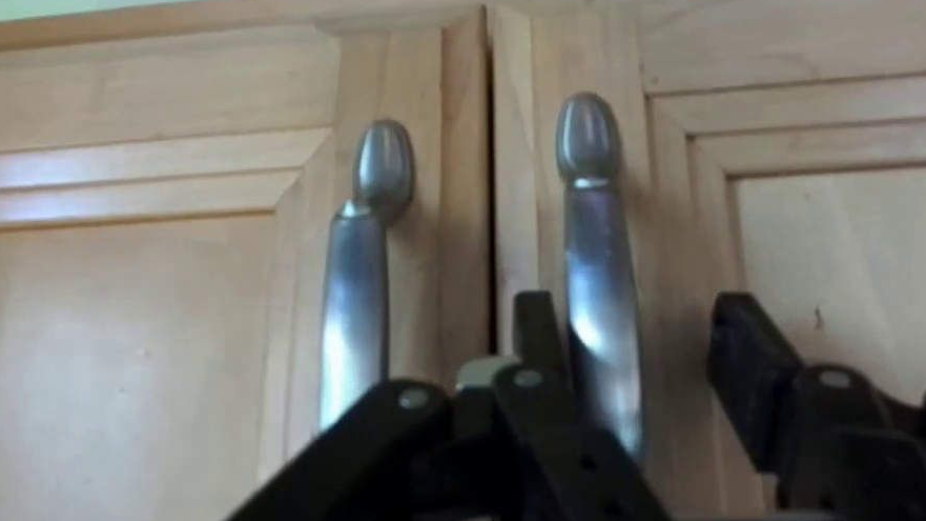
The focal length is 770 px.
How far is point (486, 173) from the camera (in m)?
0.199
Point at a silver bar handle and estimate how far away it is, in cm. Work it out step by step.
Position in the image: (599, 265)
Opposite edges: (566, 279), (632, 275)
Size in pixels = √((632 − 566)² + (279 − 275)²) = 66 px
Physical size ≈ 1.4 cm
Depth = focal length × physical size ÷ size in pixels = 770 × 1.4 ÷ 66 = 16.3 cm
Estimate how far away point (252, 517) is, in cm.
9.3
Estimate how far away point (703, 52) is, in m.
0.199
